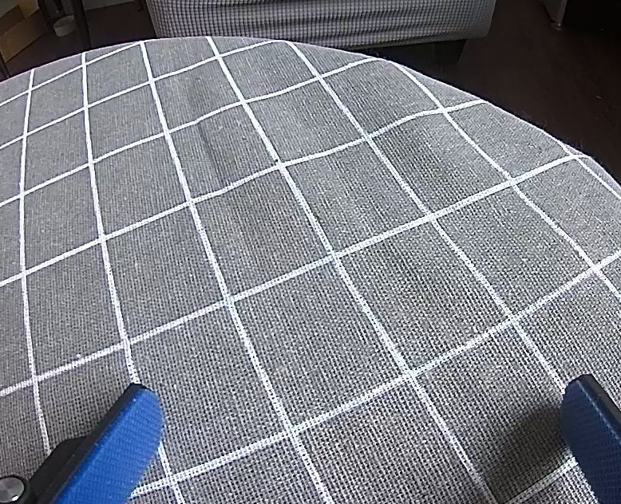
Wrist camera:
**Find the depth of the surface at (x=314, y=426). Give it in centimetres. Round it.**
11 centimetres

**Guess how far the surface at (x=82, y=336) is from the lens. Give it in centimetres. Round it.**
13 centimetres

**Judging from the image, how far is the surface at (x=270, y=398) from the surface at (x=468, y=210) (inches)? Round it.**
3 inches

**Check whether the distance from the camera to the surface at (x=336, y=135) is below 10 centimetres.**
no

